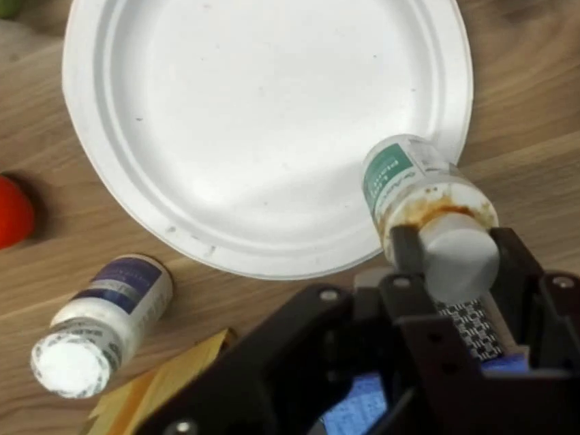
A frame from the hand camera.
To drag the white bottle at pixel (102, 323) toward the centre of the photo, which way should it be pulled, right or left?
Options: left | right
right
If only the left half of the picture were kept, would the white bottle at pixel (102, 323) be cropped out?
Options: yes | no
no
